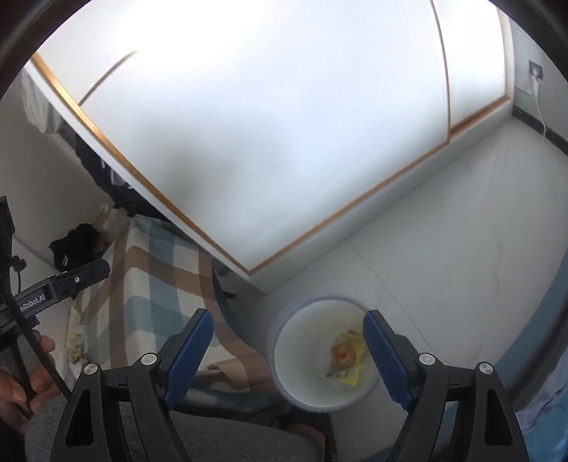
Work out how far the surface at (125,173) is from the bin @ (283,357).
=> roughly 0.420 metres
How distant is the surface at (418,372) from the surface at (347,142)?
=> roughly 0.467 metres
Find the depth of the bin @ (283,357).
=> roughly 0.359 metres
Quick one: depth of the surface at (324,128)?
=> roughly 0.409 metres
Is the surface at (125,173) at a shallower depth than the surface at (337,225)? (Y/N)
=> Y
